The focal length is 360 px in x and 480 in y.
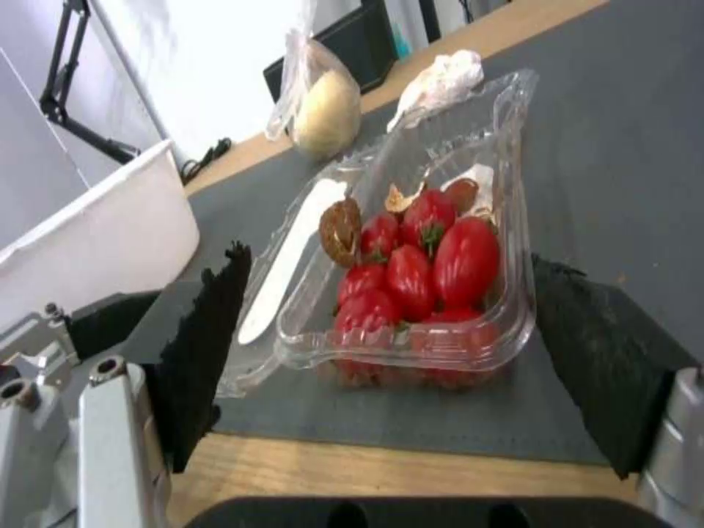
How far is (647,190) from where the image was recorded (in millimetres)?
167

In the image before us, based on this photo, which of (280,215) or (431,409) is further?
(280,215)

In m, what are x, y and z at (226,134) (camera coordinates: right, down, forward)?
(-0.335, -0.250, 0.950)

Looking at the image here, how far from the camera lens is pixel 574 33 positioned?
34.8 cm

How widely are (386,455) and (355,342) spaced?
35 mm

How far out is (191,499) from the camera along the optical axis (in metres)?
0.168

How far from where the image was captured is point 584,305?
94 millimetres

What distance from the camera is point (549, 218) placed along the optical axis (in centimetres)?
18.6

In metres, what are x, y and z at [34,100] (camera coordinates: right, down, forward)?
(-0.984, -0.366, 1.093)

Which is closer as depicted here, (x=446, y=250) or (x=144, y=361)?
(x=144, y=361)

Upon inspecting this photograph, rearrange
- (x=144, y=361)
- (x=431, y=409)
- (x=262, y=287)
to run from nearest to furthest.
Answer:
1. (x=144, y=361)
2. (x=431, y=409)
3. (x=262, y=287)

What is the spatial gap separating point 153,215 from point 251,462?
0.257m

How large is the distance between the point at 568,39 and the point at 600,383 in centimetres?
34.5

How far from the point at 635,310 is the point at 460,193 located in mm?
123

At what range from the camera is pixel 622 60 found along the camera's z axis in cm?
26.5

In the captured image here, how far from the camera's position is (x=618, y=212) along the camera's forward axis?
0.166 metres

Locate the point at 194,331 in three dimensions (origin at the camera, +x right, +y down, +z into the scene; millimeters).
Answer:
(-42, 14, 94)

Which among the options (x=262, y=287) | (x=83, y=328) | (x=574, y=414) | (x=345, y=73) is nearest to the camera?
(x=574, y=414)

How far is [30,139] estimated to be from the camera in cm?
106.4

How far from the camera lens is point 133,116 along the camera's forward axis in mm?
986

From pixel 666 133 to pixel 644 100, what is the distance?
0.130ft

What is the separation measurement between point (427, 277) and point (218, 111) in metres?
0.908

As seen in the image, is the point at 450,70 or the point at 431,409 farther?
the point at 450,70
